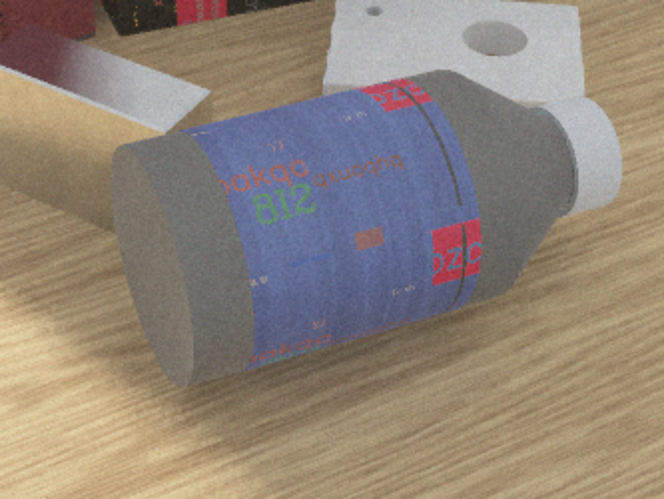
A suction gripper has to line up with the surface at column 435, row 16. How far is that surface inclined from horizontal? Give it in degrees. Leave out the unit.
0
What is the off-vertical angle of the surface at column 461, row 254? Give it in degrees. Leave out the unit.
12
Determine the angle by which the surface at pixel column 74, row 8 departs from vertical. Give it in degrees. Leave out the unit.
0
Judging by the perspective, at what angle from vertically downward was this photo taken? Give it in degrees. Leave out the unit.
49
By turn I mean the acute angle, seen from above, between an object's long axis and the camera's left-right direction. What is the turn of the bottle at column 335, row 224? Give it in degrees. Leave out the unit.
25
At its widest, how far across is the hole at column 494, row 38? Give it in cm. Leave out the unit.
2.1
